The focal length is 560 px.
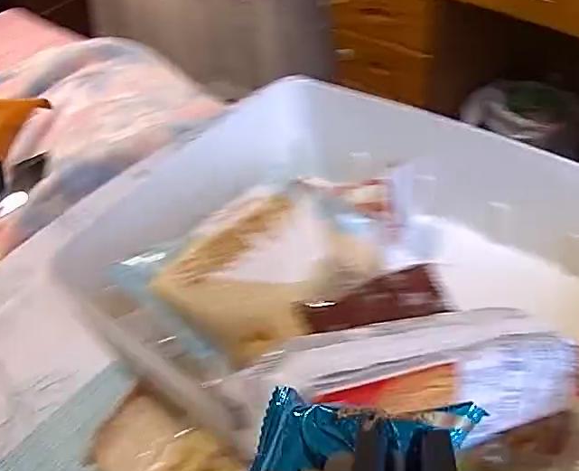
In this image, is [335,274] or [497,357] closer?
[497,357]

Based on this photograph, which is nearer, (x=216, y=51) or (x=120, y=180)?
(x=120, y=180)

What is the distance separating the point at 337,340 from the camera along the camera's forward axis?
0.220 m

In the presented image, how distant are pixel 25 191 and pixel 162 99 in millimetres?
271

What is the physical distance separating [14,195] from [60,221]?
387mm

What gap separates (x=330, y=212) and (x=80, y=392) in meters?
0.209

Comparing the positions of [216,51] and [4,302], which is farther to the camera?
[216,51]

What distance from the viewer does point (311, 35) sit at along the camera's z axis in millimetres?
1517

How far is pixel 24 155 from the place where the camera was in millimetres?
909

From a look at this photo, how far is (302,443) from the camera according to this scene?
143 mm

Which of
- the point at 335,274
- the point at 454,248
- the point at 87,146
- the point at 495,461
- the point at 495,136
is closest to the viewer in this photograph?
the point at 495,461

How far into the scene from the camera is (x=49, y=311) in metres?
0.419

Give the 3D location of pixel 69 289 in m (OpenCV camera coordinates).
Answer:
(-0.130, 0.028, 0.305)

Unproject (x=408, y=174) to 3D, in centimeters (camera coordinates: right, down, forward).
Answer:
(8.8, -4.6, 40.5)

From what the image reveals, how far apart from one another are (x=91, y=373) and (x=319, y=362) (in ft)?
0.737

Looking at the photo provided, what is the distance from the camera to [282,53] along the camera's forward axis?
153.0 cm

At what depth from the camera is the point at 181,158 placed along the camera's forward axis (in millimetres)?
380

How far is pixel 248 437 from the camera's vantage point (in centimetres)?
21.8

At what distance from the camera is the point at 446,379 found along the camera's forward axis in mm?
203

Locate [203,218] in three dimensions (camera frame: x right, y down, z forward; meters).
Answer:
(-0.065, -0.013, 0.412)

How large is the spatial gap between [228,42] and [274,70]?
8.77 inches

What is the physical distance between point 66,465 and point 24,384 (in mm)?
84

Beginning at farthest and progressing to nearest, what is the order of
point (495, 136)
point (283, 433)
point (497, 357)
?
point (495, 136) → point (497, 357) → point (283, 433)
